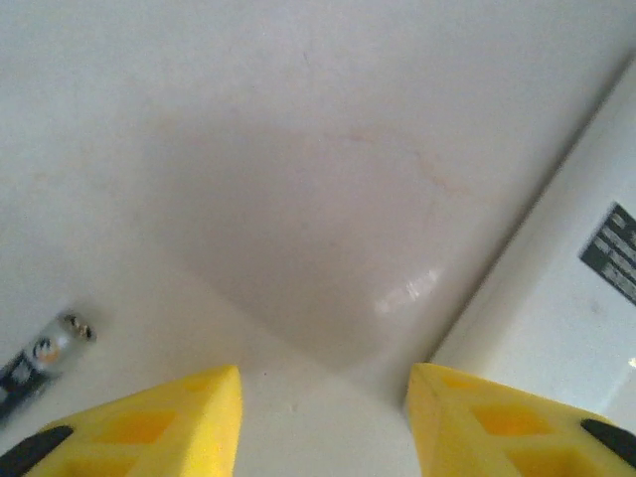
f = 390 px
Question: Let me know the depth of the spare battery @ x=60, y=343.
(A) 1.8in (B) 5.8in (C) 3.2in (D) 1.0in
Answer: C

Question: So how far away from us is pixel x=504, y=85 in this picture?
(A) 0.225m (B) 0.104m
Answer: B

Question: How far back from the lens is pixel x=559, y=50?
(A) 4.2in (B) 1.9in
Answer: A

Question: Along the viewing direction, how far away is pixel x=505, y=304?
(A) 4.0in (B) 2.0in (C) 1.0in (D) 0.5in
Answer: A

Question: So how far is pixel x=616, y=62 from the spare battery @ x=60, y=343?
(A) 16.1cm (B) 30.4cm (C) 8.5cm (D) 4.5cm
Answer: A

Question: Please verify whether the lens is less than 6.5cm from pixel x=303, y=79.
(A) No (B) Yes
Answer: A

